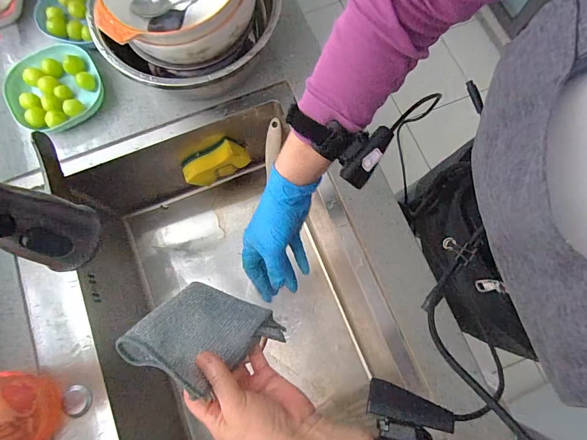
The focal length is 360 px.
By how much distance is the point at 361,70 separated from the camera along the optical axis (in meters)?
0.320

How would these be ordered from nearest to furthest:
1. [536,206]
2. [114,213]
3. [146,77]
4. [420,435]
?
[536,206]
[420,435]
[146,77]
[114,213]

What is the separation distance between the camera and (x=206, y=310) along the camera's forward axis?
38.8 cm

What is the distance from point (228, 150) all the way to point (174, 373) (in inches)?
14.67

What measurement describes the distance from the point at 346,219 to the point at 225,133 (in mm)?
252

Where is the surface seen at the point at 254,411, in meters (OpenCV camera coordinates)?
(-0.034, 0.163, 0.307)

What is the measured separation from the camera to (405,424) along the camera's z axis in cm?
30.3

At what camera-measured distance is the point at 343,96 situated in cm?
33.4

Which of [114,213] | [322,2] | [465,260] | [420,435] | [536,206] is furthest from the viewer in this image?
[322,2]

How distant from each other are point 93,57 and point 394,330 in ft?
1.909

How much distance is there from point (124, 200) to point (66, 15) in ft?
1.006

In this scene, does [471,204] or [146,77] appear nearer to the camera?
[471,204]

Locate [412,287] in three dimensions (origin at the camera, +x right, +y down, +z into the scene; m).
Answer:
(0.157, 0.089, 0.479)

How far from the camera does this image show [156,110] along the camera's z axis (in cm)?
53.1

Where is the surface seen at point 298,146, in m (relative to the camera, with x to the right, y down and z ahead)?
(0.005, -0.077, 0.372)

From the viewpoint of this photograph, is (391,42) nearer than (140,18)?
Yes

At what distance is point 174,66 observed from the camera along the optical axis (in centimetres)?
47.6

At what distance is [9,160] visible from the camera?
51.8 cm

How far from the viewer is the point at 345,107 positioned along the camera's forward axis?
1.114ft

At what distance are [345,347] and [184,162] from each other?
44.4cm

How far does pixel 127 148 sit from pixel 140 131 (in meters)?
0.030

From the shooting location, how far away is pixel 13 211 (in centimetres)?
20.1

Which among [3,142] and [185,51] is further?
[3,142]
